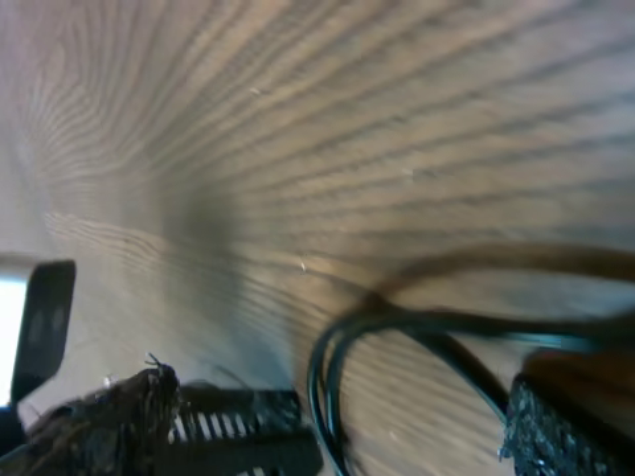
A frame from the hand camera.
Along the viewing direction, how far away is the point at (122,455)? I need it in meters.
0.076 meters.
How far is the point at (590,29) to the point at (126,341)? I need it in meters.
0.482 meters.
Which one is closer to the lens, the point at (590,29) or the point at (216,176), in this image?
The point at (590,29).
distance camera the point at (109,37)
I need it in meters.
0.206 meters.
